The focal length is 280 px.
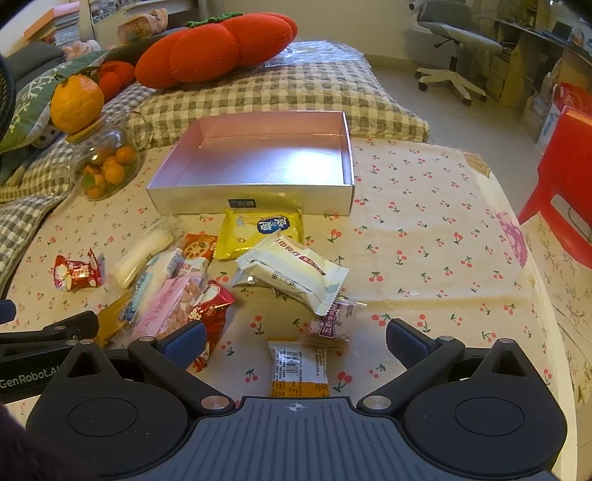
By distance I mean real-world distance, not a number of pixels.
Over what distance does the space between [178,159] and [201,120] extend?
10.2 cm

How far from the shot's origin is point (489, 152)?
1.036 m

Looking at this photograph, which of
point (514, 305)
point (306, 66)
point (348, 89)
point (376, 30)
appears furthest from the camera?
point (376, 30)

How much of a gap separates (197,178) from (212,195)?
0.100m

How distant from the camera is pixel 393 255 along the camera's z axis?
11.07 inches

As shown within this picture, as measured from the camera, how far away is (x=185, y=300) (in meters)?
0.225

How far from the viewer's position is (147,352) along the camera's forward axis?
7.6 cm

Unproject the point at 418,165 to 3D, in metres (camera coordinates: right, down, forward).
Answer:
(0.186, -0.138, 0.378)

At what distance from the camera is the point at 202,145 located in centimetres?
43.5

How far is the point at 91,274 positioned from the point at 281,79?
0.450 m

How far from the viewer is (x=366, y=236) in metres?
0.296

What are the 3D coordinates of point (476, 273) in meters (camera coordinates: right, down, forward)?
(0.198, 0.020, 0.259)

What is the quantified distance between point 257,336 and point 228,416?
0.187m

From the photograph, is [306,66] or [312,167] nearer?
[312,167]

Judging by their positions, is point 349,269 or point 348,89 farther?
point 348,89

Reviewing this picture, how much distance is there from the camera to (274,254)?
9.46 inches

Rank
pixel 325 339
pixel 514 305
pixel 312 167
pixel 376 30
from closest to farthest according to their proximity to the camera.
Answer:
pixel 325 339 < pixel 514 305 < pixel 312 167 < pixel 376 30

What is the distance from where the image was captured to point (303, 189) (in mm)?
290

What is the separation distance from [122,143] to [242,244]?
1.065 feet

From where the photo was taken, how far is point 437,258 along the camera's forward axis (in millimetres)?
275

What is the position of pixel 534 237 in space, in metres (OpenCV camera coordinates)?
(0.415, -0.031, 0.349)

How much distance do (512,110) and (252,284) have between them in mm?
2339

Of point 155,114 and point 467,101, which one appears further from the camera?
point 467,101
